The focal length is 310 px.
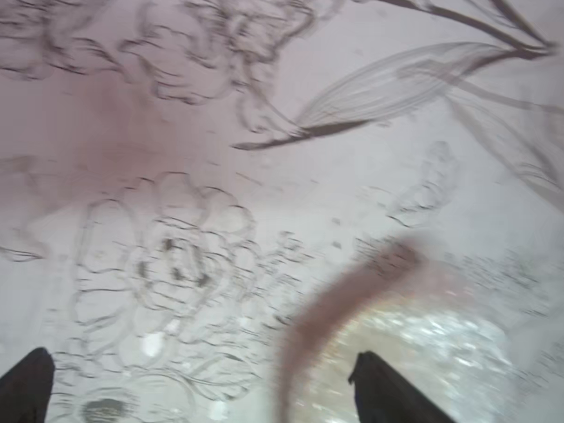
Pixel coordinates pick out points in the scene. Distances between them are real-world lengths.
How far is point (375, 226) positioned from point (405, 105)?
81 millimetres

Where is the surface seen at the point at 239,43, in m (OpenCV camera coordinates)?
(-0.026, -0.094, 0.181)

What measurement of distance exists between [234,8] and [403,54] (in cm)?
12.2

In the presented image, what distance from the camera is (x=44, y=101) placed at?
13.5 centimetres

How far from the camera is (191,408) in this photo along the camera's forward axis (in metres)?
0.184

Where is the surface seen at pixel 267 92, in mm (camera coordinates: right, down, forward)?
(-10, -69, 191)

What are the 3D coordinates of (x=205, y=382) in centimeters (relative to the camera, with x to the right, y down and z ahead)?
(-4.7, 9.5, 18.7)

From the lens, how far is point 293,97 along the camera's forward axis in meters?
0.199

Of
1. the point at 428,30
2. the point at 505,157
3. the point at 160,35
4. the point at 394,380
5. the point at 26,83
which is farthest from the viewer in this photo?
the point at 505,157

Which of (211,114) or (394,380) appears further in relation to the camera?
(211,114)

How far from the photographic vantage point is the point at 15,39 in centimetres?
12.7

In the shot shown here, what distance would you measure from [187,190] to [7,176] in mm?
93

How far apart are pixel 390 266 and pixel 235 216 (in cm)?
11.8

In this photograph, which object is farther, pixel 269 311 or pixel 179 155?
pixel 269 311

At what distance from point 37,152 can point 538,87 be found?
1.185 ft

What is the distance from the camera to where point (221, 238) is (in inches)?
7.27

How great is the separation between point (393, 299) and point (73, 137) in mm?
228

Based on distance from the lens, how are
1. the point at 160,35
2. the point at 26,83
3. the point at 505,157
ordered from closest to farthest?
the point at 26,83 → the point at 160,35 → the point at 505,157

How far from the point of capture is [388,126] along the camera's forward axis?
23.3 centimetres

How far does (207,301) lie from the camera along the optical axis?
18.4 centimetres

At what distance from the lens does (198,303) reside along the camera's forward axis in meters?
0.181

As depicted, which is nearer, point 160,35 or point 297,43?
point 160,35

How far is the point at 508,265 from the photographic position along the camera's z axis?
0.292 metres
